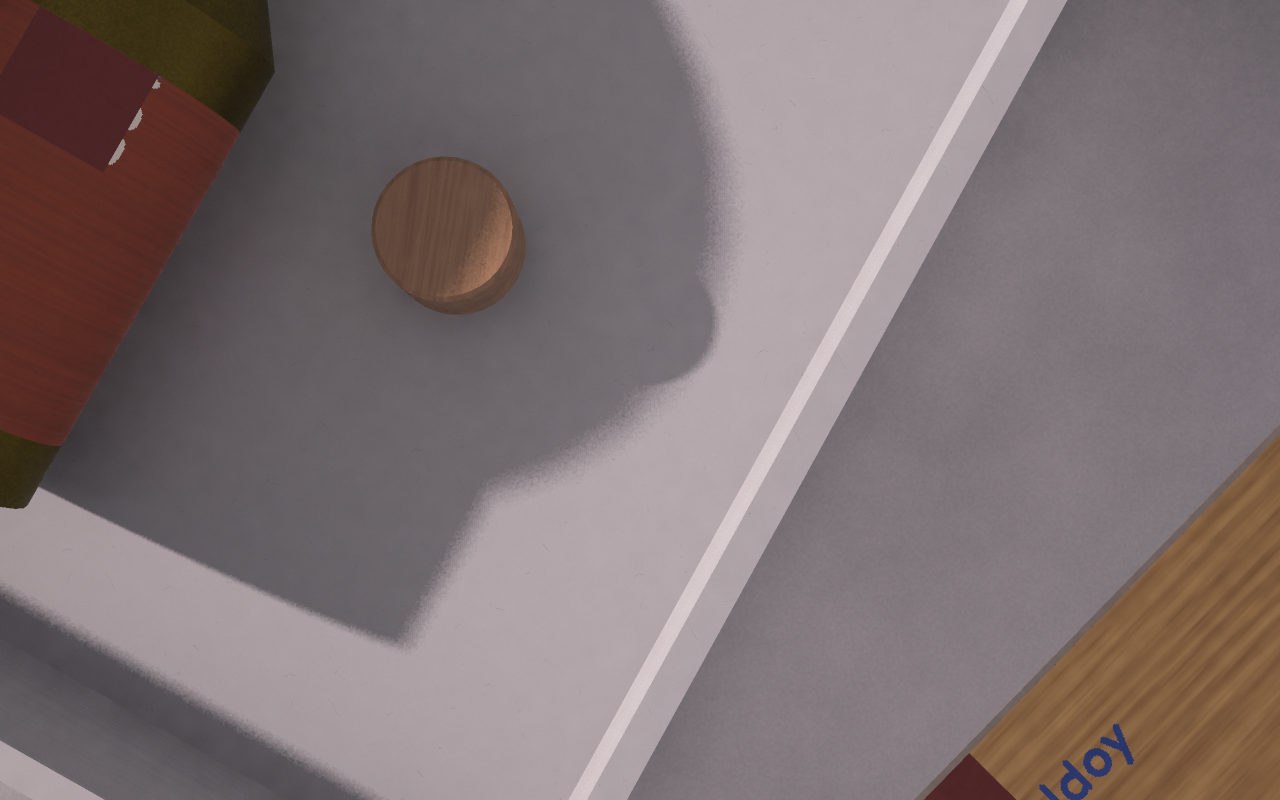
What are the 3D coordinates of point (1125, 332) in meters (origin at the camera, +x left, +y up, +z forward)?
(-0.111, 0.015, 0.429)

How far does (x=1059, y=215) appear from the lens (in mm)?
431

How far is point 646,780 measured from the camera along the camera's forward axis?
1.392ft

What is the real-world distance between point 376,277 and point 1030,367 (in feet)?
0.494

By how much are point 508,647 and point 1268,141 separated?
209 millimetres

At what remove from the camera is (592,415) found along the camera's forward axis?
426 mm

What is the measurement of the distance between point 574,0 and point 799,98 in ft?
0.185

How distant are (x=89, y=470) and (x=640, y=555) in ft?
0.415

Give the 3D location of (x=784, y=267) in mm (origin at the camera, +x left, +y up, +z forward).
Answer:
(-33, 30, 427)

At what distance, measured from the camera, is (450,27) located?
1.412 feet

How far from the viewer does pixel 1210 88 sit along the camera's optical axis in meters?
0.432

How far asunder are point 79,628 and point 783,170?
190mm

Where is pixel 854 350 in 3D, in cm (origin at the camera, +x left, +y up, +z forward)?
(-4.0, 0.9, 35.4)

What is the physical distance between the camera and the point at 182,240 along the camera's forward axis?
0.428m

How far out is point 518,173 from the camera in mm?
428

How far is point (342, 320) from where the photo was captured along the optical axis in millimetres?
427

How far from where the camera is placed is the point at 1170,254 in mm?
430

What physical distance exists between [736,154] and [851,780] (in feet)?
0.474
